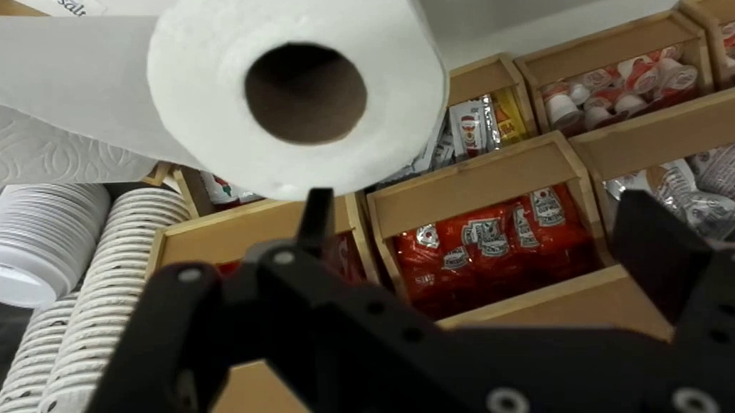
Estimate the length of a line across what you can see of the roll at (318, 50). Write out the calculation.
True size ≈ 9.4 cm
Edges: (149, 50), (437, 50)
Size in the image = 437 - 149 = 288 px
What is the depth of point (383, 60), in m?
0.18
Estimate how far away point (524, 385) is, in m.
0.07
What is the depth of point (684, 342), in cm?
8.1
